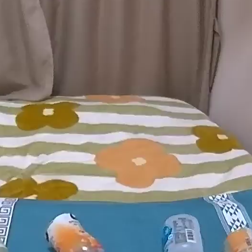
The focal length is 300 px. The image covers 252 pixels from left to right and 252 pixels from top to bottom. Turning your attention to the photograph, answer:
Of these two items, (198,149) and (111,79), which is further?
(111,79)

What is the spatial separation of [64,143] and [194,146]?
50.4 cm

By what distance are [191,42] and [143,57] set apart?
30.1 cm

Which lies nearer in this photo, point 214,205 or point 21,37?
point 214,205

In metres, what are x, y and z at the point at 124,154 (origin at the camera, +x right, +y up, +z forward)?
(-0.005, -0.100, 1.041)

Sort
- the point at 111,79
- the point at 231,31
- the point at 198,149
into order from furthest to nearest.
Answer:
the point at 111,79
the point at 231,31
the point at 198,149

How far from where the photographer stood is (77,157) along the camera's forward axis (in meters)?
0.998

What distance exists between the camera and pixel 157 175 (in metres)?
0.963

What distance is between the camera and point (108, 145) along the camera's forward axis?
1.083 meters

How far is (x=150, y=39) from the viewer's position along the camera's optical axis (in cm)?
157.6

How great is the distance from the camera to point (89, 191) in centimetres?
85.7

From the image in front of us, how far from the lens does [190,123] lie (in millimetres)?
1355

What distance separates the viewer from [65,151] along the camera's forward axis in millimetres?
1023

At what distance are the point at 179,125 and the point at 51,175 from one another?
647mm

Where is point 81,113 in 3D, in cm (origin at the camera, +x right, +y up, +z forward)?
(-18.8, 5.4, 125.7)

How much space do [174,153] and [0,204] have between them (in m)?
0.724

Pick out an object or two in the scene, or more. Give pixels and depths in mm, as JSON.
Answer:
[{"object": "flowered blanket", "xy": [53, 146], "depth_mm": 1043}]

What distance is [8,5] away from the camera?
1242 millimetres
